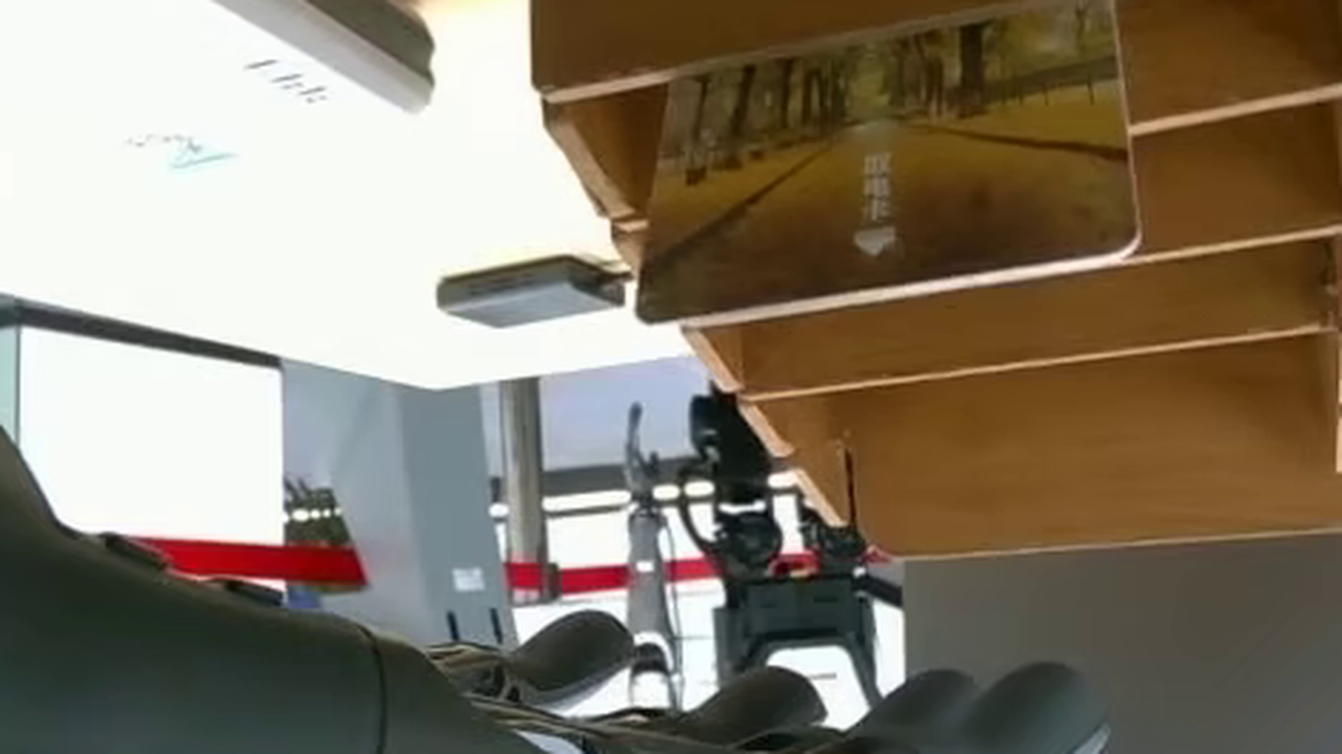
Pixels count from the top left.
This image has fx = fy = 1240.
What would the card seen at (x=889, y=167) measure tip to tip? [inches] roughly 2.1 in
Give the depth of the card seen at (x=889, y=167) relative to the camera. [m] roughly 0.135 m
